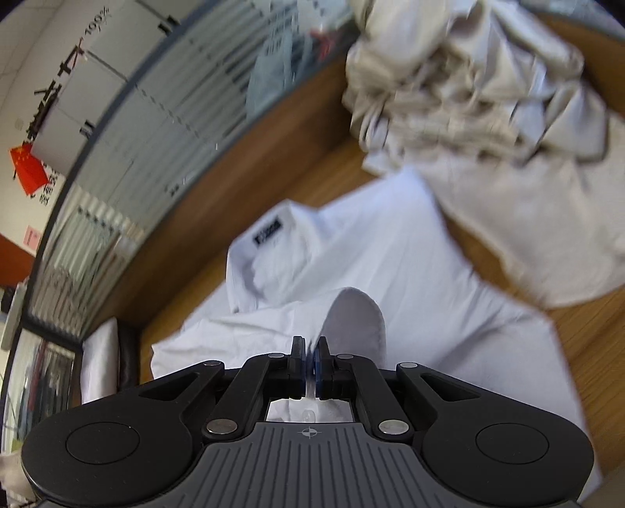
- depth from camera for the spot at pixel x=315, y=79
- about 41 cm
- Find the distance between the spot at pixel x=98, y=358 and the camera.
- about 56 cm
- Not the pixel distance, the real one: how far is the spot at pixel x=558, y=233 from the spot at pixel x=164, y=206?
- about 59 cm
- Please report the distance between the lens and the spot at pixel x=405, y=262.
- about 28 cm
- Need the farther of the spot at pixel x=399, y=227 and the spot at pixel x=77, y=353 from the camera.
- the spot at pixel x=77, y=353
- Camera-to-spot at pixel x=558, y=233 range?
- about 21 cm
- What depth does the camera see the spot at pixel x=164, y=206 at?
- about 49 cm
